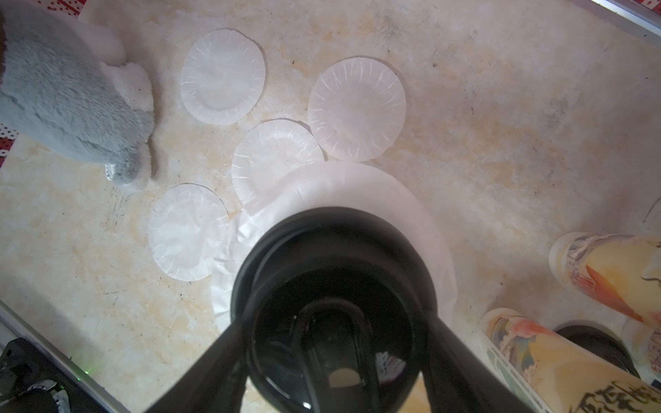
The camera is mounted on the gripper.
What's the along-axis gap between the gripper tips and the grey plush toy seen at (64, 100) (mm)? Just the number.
182
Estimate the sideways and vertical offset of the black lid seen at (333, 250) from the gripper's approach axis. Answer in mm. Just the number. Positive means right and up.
[-1, 34]
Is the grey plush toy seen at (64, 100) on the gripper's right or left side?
left
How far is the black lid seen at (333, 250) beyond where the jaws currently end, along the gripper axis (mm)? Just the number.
8
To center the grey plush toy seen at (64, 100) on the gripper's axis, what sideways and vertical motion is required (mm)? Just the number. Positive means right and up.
[-268, 70]
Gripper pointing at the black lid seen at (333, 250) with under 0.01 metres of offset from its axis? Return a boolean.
false
